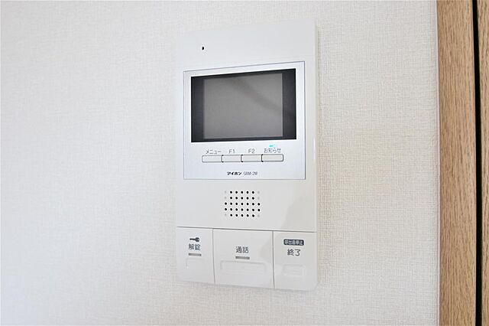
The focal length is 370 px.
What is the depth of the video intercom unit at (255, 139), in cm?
33.2
